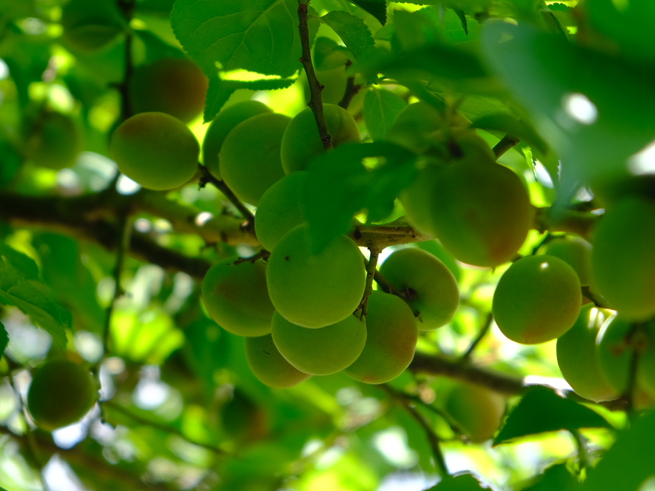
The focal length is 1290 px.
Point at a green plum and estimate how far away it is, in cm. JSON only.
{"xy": [315, 279], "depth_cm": 41.1}
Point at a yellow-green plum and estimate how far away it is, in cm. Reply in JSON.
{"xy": [638, 256], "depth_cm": 33.3}
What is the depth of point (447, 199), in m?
0.372
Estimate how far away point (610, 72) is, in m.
0.295
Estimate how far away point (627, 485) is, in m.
0.303
